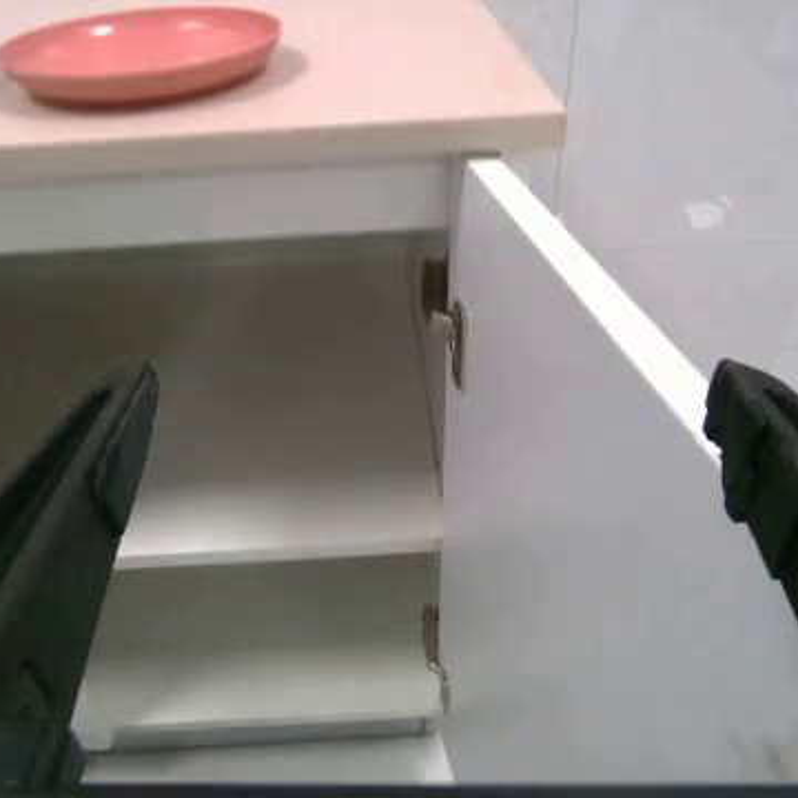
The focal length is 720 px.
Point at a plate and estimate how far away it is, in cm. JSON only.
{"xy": [140, 49], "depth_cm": 47.5}
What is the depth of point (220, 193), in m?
0.38
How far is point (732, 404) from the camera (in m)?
0.12
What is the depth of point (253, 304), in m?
0.85
